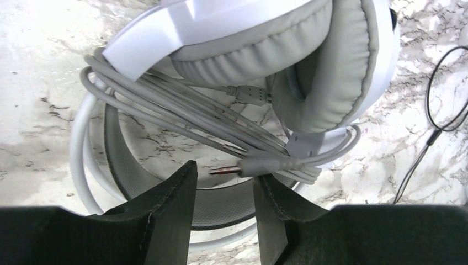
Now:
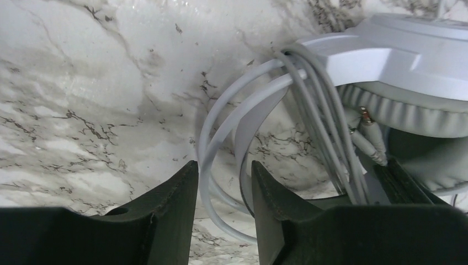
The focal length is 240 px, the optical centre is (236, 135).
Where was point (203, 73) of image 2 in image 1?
[44, 99]
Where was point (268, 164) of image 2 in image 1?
[180, 160]
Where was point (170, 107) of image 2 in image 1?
[30, 147]
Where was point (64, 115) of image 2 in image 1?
out of view
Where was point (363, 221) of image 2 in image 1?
on the gripper
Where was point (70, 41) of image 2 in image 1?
out of view
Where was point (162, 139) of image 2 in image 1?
[42, 181]
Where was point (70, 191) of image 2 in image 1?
out of view
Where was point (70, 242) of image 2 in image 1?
on the gripper
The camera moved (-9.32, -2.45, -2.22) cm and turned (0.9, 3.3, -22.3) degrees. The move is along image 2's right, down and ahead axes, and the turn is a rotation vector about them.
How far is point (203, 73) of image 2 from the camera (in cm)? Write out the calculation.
Same point in image 1: (44, 99)
Lens distortion: small
Corrected for the turn = (44, 99) rotated by (-0.9, -3.3, 22.3) degrees = (51, 25)
Disparity in x = 51 - 203 = -152 px
Pixels from centre = 51 - 236 = -185 px
Depth = (focal length * move right - pixels from centre * move ahead) / disparity = (240 * (-9.32) - (-185) * (-2.22)) / (-152) = (-2236.8 - 410.7) / (-152) = -2647.5 / (-152) = 17.4 cm
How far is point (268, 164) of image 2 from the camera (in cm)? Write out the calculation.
Same point in image 1: (180, 160)
Lens distortion: small
Corrected for the turn = (180, 160) rotated by (-0.9, -3.3, 22.3) degrees = (159, 138)
Disparity in x = 159 - 268 = -109 px
Pixels from centre = 159 - 236 = -77 px
Depth = (focal length * move right - pixels from centre * move ahead) / disparity = (240 * (-9.32) - (-77) * (-2.22)) / (-109) = (-2236.8 - 170.94) / (-109) = -2407.74 / (-109) = 22.1 cm
